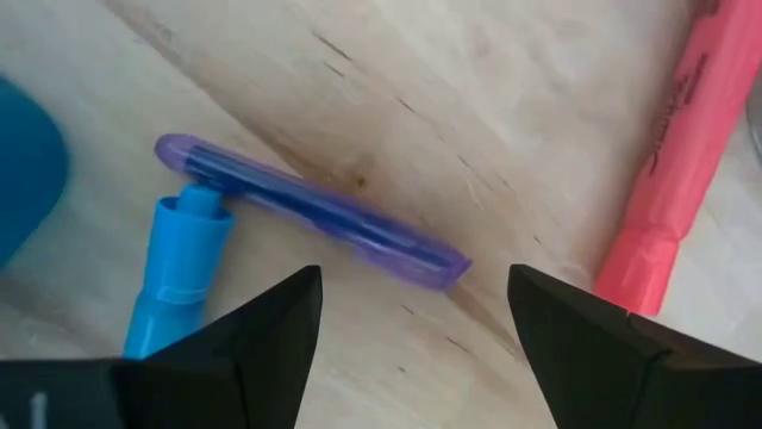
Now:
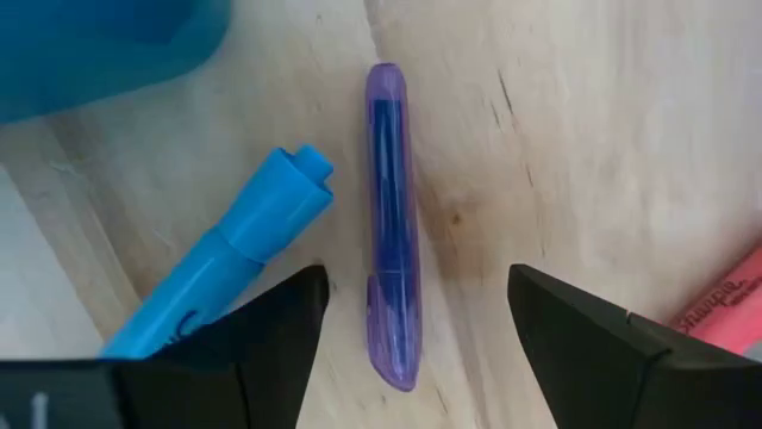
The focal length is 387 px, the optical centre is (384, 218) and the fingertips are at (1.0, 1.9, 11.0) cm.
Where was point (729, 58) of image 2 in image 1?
out of view
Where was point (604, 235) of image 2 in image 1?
[517, 112]
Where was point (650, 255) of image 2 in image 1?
[577, 104]
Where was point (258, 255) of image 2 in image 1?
[190, 297]
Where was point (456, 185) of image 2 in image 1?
[342, 152]
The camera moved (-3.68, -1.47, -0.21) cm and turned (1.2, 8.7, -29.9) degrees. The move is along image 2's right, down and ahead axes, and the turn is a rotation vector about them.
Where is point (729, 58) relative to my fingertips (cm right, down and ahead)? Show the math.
Same point in image 1: out of view, so can't triangulate
Depth by eye ≈ 11.0 cm
Right of the camera = (x - centre x) * depth / focal length = (729 - 384) * 11.0 / 387 = 9.8 cm
Down from the camera = (y - centre y) * depth / focal length = (58 - 218) * 11.0 / 387 = -4.5 cm
Offset = (right, down, depth) - fingertips = (9.8, -4.5, 11.0) - (1.0, 1.9, 11.0) = (8.8, -6.4, 0.0) cm
Between the fingers? no
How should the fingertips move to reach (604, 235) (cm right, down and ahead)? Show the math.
Same point in image 1: (517, 112)
Lens distortion: small
Without the rotation = (517, 112) rotated by (-1.2, -8.7, 29.9) degrees = (487, 187)
Shift in x = 487 - 604 = -117 px
Pixels from centre = 487 - 384 = 103 px
Depth = (focal length * move right - pixels from centre * move ahead) / shift = (387 * (-3.68) - 103 * (-0.21)) / (-117) = (-1424.16 - (-21.63)) / (-117) = -1402.53 / (-117) = 12.0 cm
Right of the camera = (x - centre x) * depth / focal length = (604 - 384) * 12.0 / 387 = 6.8 cm
Down from the camera = (y - centre y) * depth / focal length = (235 - 218) * 12.0 / 387 = 0.5 cm
Offset = (right, down, depth) - fingertips = (6.8, 0.5, 12.0) - (1.0, 1.9, 11.0) = (5.8, -1.4, 1.0) cm
Between the fingers? no
